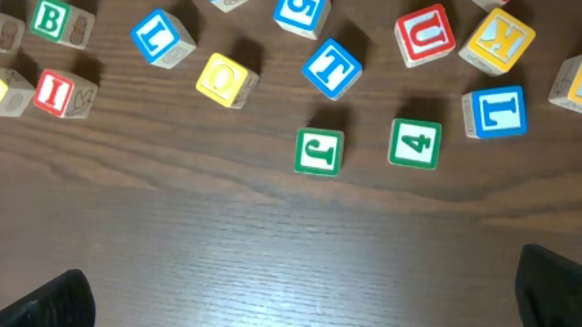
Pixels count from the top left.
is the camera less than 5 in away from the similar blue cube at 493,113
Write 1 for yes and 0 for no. 0
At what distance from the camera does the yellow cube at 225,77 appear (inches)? About 11.4 in
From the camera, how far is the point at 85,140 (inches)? About 13.7 in
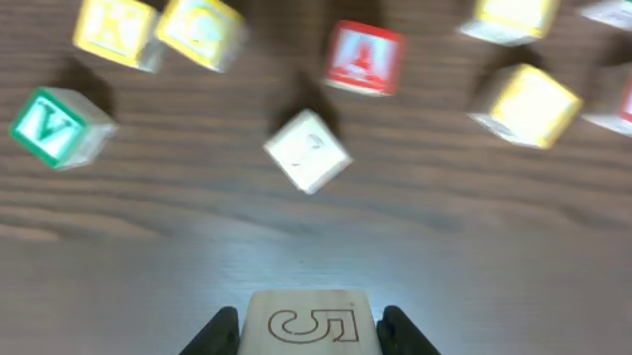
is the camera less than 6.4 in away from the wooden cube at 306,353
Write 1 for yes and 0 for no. 1
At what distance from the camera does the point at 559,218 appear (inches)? About 9.7 in
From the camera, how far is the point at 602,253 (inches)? About 9.8 in
